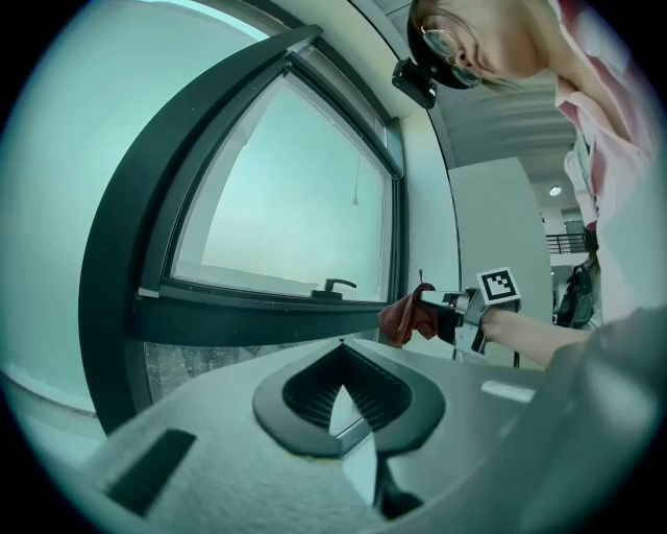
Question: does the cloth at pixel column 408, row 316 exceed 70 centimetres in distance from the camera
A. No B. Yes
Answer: A

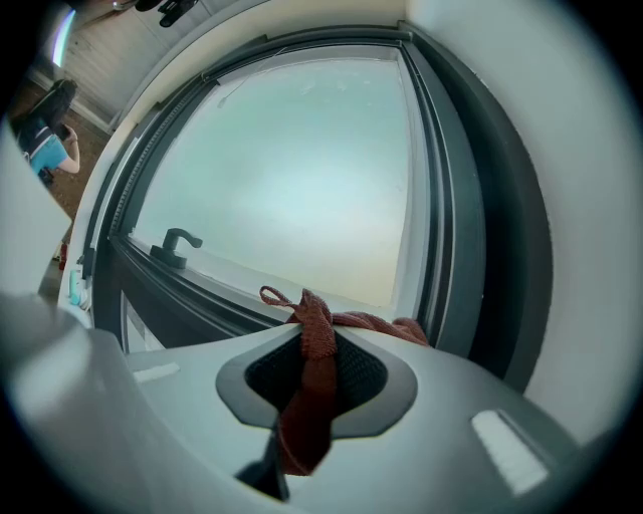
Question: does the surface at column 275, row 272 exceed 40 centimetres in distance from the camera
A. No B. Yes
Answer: A

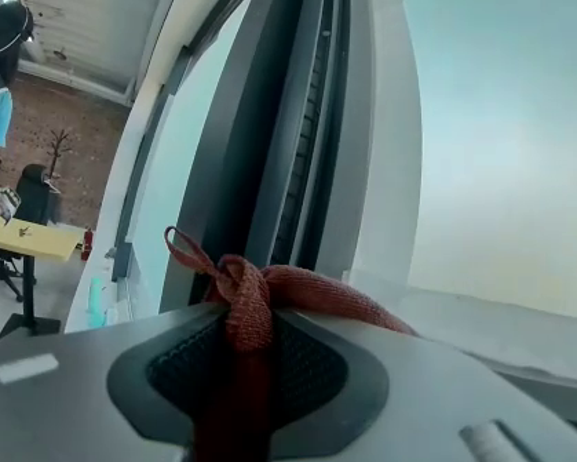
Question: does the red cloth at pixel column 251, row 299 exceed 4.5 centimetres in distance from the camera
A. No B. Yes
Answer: B

